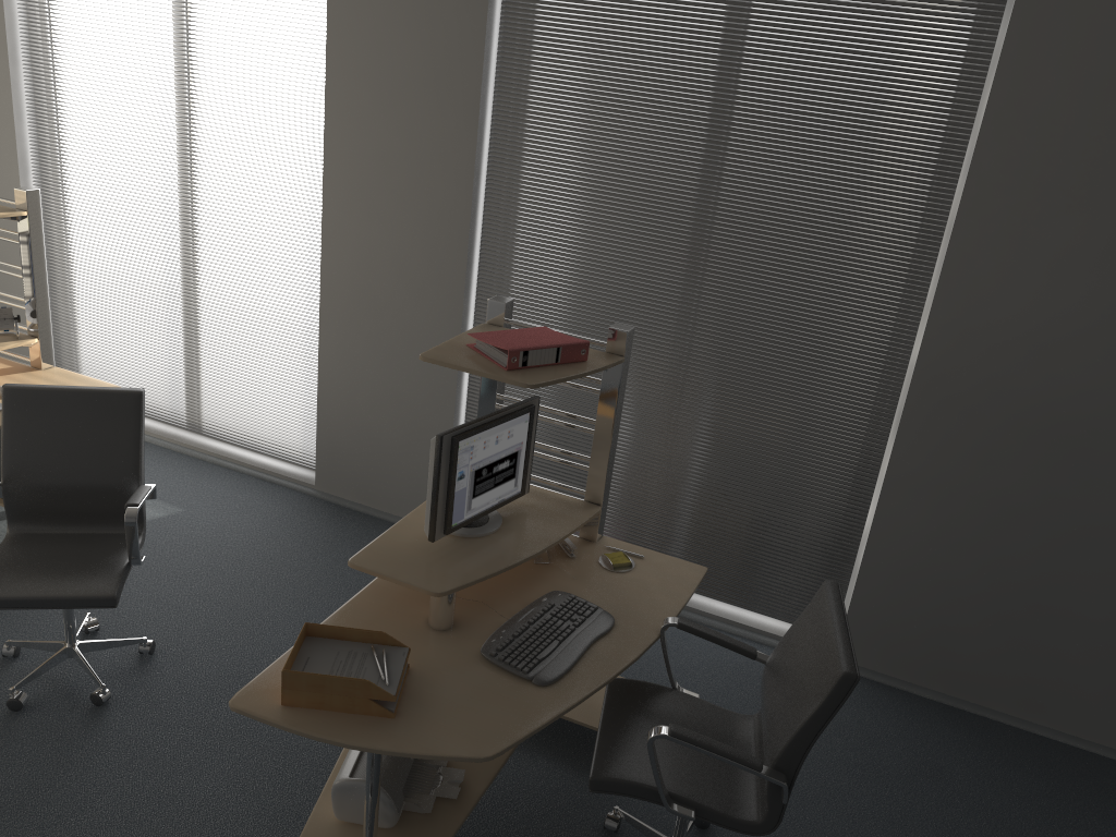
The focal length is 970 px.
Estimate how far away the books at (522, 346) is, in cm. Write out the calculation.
Endpoints: (479, 351), (589, 341)
Actual span ≈ 37.1 cm
Span in the image = √((589 − 479)² + (351 − 341)²) = 110 px
Depth = focal length × actual span / span in the image = 970 × 37.1 / 110 = 327.2 cm
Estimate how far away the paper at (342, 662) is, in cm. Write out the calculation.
Endpoints: (300, 647), (402, 672)
Actual span ≈ 29.1 cm
Span in the image = √((402 − 300)² + (672 − 647)²) = 105 px
Depth = focal length × actual span / span in the image = 970 × 29.1 / 105 = 268.8 cm
